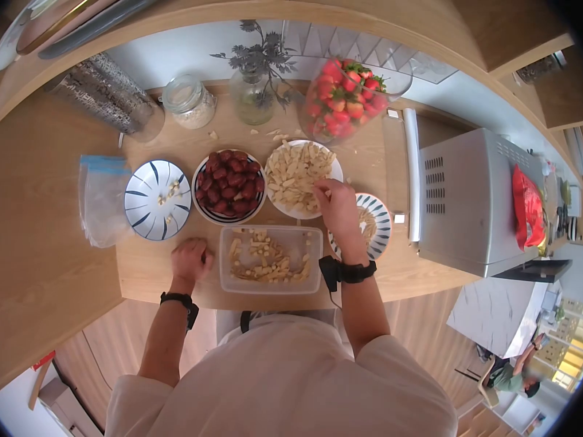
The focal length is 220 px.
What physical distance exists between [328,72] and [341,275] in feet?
1.19

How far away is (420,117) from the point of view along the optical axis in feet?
1.78

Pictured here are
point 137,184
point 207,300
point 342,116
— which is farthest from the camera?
point 207,300

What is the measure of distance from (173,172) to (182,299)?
1.006 feet

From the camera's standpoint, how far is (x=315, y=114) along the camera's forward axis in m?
0.44

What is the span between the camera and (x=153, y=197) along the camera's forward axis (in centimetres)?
49.9

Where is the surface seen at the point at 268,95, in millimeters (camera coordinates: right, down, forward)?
(-26, -145, 235)

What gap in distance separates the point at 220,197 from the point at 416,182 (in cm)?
53.1

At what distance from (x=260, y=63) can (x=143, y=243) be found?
1.720 feet

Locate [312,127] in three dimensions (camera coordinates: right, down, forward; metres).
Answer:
(0.052, -0.220, 0.512)

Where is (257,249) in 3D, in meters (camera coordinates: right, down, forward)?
(-0.081, 0.075, 0.532)

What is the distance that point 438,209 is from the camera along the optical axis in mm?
487

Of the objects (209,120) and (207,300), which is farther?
(207,300)

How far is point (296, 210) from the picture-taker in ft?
1.73

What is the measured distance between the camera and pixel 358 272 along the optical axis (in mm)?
387

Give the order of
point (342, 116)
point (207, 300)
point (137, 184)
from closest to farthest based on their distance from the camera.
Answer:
point (342, 116) < point (137, 184) < point (207, 300)

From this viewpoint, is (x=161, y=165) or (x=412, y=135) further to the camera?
(x=412, y=135)

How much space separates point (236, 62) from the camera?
0.28m

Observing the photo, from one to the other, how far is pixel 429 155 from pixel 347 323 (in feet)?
1.58

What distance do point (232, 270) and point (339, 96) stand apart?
448 millimetres

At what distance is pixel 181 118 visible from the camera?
0.44 m

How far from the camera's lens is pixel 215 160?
0.47 m
